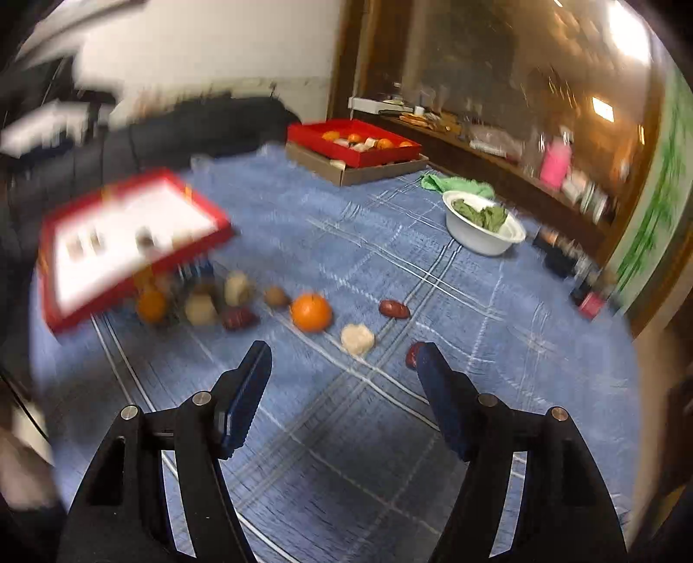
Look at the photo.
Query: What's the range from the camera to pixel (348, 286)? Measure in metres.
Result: roughly 0.286 m
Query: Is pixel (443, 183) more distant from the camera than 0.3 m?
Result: yes
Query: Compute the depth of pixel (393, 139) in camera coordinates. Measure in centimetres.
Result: roughly 60.5 cm
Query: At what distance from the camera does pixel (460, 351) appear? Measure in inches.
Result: roughly 9.3 in
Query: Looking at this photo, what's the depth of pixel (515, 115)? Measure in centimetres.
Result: roughly 69.0 cm
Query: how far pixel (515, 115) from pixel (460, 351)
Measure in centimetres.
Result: roughly 97.9 cm
